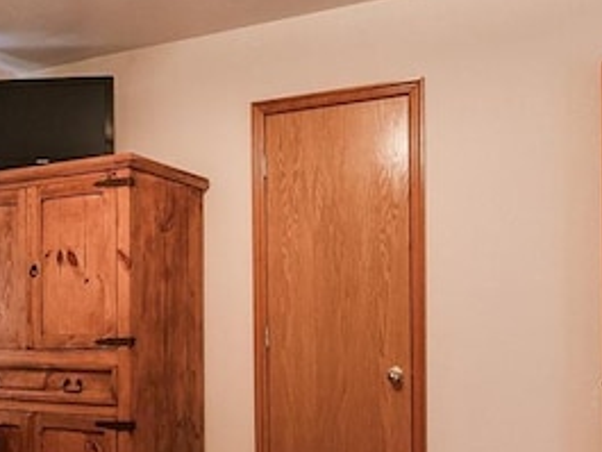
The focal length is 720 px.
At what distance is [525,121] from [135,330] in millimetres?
1798

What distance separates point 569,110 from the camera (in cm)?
301

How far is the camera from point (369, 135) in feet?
10.7

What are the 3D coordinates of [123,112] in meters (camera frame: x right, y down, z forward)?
(-0.93, -0.58, 3.76)

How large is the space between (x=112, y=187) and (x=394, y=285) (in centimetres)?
127

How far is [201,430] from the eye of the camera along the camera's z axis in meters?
3.36

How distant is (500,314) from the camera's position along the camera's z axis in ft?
9.82

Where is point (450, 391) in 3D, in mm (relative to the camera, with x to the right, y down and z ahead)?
(615, 699, 3019)

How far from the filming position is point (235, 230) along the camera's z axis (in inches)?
136

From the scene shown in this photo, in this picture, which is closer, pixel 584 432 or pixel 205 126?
pixel 584 432

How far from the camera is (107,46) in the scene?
3716mm

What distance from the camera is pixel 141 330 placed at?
300cm

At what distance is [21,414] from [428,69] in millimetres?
2334

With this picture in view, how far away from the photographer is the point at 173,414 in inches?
125

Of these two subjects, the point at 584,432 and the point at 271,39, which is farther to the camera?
the point at 271,39

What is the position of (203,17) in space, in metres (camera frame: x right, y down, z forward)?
(-0.46, -0.94, 3.41)

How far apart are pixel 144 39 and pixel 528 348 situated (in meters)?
2.30

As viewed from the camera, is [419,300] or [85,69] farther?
[85,69]

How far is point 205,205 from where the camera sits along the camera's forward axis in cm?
352

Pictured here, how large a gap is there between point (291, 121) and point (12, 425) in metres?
1.88

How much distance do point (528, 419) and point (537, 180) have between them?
947mm
